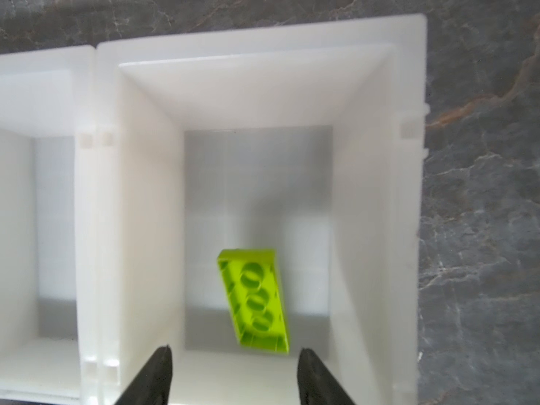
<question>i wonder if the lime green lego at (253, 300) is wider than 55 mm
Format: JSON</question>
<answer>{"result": false}</answer>
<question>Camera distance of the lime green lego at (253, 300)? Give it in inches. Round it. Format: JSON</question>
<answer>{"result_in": 5}</answer>
